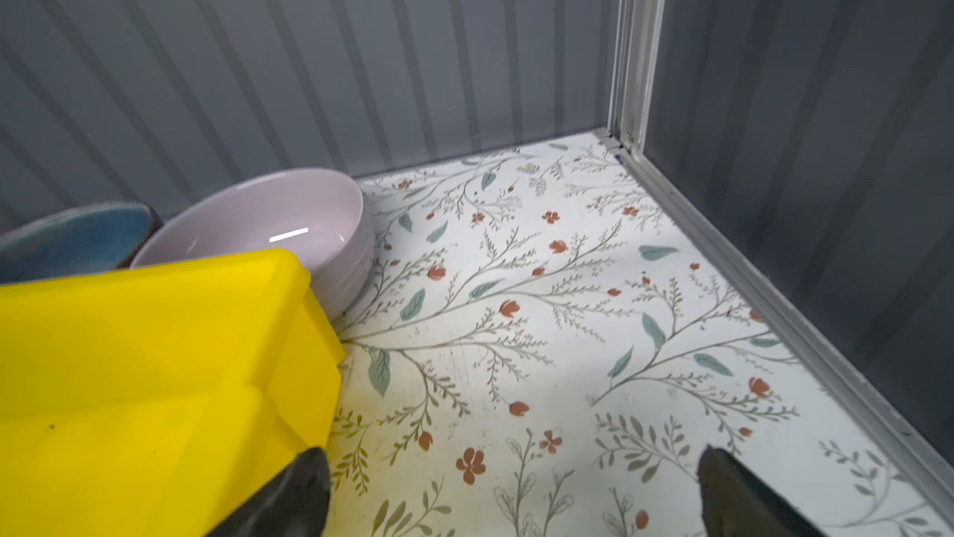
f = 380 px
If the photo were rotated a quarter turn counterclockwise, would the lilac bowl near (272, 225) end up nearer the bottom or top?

bottom

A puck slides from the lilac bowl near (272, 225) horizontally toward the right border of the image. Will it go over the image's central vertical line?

yes

